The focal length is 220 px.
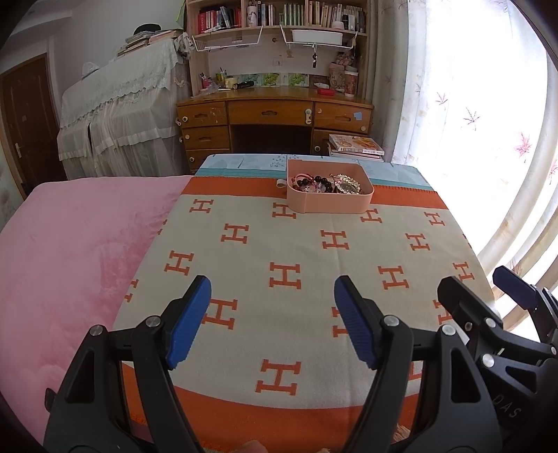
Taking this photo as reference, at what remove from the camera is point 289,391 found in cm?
18.7

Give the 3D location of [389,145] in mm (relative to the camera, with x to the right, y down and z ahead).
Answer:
(585, -372, 934)

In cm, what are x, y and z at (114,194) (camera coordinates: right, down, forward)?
(-68.1, -10.4, 72.6)

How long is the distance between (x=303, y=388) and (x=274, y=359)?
5.1cm

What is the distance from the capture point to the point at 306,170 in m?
0.496

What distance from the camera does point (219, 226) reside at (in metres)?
0.393

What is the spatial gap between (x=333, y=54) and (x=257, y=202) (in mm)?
1510

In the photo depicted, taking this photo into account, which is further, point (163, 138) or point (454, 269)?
point (163, 138)

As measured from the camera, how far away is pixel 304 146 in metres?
1.512

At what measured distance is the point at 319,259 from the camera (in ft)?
1.092

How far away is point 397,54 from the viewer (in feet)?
2.178

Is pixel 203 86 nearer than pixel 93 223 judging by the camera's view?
No

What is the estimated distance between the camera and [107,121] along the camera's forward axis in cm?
109.6

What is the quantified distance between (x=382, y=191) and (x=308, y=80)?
1367 millimetres

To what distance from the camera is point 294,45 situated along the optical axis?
4.007 feet

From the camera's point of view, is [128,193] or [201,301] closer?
[201,301]

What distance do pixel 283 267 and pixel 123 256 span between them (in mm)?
476

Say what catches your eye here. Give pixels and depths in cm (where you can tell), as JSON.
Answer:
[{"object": "wooden desk", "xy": [275, 118], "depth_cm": 114.1}, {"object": "pink box", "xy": [331, 204], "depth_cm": 40.0}, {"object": "pink bedspread", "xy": [70, 244]}, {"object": "bright curtained window", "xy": [488, 121]}, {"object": "covered piano", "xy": [118, 114], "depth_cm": 107.9}, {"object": "orange-and-cream blanket", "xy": [296, 244], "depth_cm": 35.7}]
